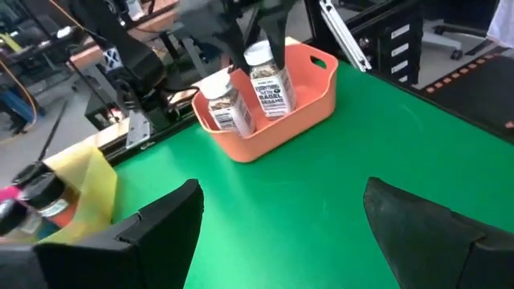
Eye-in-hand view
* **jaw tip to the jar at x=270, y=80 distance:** 0.261 meters
